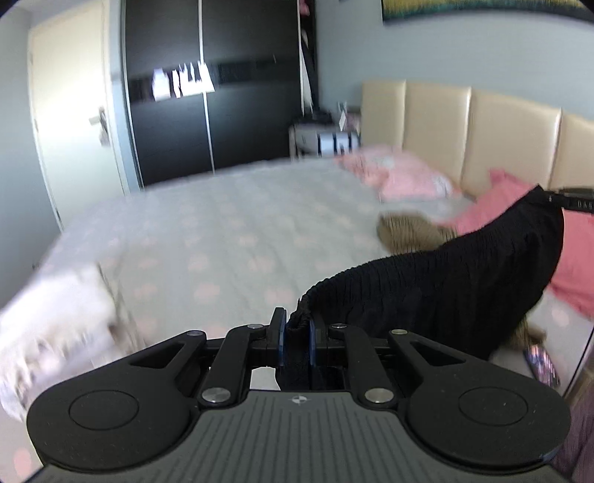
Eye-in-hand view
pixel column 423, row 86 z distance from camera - 1.149 m
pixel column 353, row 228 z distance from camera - 0.889 m
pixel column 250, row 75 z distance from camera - 2.070 m
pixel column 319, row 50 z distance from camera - 2.052 m
